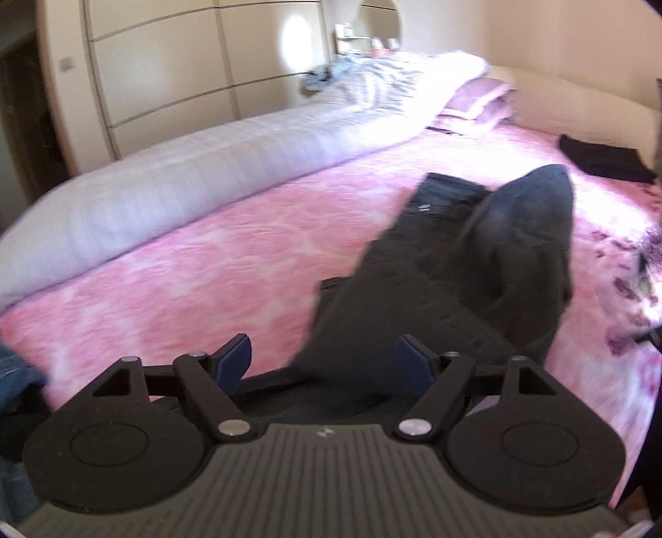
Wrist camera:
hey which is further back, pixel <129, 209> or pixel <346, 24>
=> Pixel <346, 24>
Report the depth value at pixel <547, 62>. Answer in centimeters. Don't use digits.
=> Eighty-two centimetres
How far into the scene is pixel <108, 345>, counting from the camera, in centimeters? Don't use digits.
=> Thirty-four centimetres
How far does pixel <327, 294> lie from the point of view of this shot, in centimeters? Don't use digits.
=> Thirty-seven centimetres
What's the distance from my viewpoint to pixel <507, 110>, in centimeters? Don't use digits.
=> Ninety-seven centimetres
